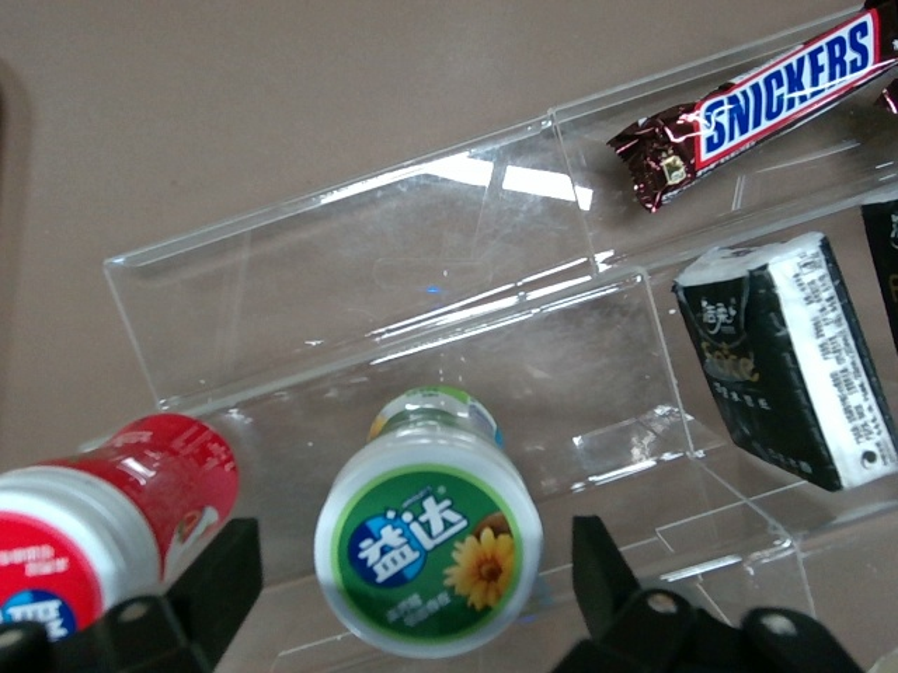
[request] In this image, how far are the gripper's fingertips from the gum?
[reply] Roughly 28 mm.
